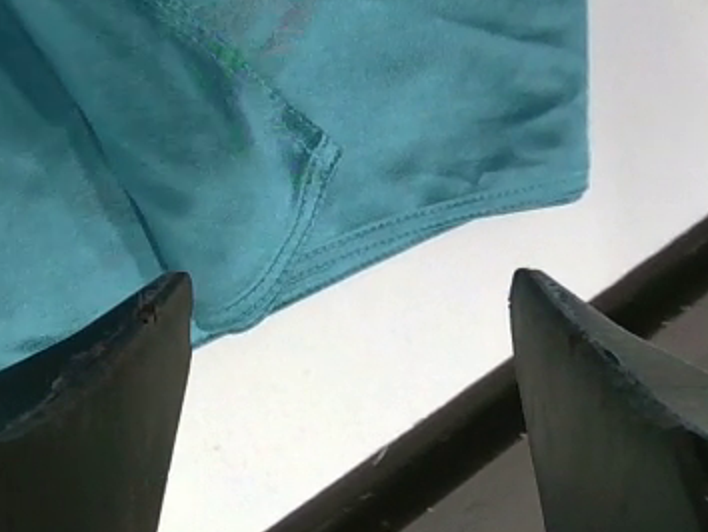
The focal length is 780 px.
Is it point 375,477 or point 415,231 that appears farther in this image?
point 375,477

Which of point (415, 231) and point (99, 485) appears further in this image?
point (415, 231)

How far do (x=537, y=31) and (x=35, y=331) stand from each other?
0.577 ft

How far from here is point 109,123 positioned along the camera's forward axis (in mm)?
191

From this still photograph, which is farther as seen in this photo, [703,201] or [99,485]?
[703,201]

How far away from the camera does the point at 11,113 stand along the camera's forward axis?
0.589ft

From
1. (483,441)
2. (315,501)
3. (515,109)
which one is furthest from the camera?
(483,441)

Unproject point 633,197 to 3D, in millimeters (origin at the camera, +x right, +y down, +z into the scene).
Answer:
(116, -29, 322)

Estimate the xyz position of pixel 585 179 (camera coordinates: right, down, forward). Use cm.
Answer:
(8.1, -3.1, 27.1)

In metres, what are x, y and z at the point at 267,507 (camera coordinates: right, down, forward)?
(-0.029, 0.081, 0.273)

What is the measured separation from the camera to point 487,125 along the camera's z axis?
255 millimetres

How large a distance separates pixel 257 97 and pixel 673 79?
0.187m

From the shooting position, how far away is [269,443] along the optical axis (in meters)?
0.262

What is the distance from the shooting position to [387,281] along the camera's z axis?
26.3cm

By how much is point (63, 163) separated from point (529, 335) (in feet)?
0.394

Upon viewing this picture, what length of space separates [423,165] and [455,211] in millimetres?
22

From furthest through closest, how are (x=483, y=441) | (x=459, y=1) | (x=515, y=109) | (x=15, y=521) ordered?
1. (x=483, y=441)
2. (x=515, y=109)
3. (x=459, y=1)
4. (x=15, y=521)

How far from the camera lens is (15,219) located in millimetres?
189

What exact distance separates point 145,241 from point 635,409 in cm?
15.1

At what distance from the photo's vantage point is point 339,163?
0.233 m

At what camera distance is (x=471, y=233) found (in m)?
0.277

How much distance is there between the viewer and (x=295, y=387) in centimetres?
25.9
